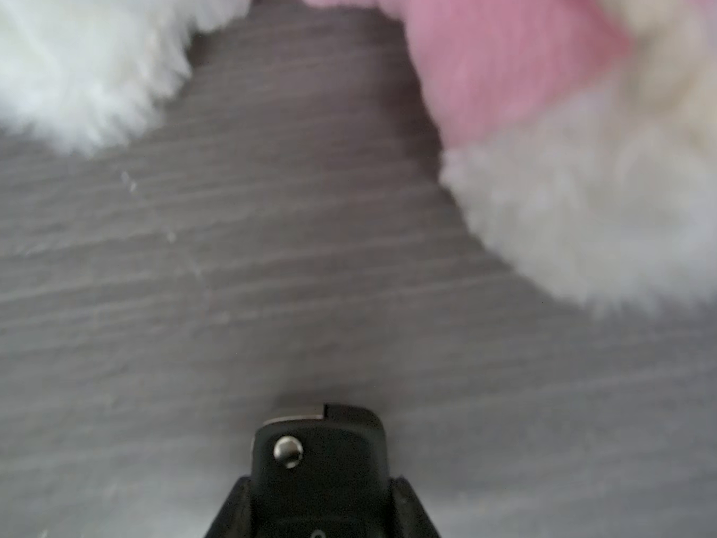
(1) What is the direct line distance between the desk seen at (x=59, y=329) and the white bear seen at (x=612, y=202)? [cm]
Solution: 13.5
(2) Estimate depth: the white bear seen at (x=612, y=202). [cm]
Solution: 6.1
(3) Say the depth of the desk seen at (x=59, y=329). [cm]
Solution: 9.7
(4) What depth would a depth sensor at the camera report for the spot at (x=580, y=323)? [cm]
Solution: 11.0
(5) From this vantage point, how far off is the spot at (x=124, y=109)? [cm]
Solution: 8.8
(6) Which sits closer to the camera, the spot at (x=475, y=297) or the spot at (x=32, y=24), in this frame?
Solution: spot at (x=32, y=24)
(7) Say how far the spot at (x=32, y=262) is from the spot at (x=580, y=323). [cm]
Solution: 16.1
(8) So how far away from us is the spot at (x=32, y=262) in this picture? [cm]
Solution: 9.7
